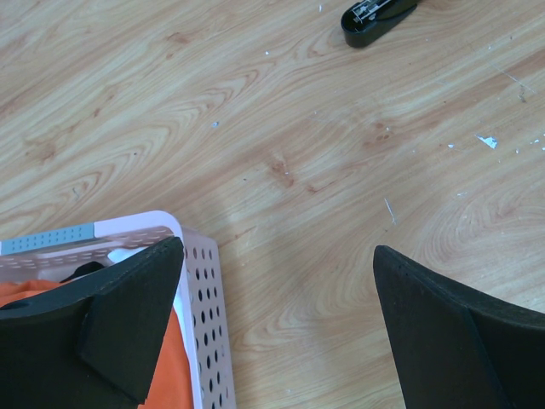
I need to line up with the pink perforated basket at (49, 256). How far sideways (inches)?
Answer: 7.1 inches to the left
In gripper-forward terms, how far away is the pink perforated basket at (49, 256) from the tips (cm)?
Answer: 5.2 centimetres
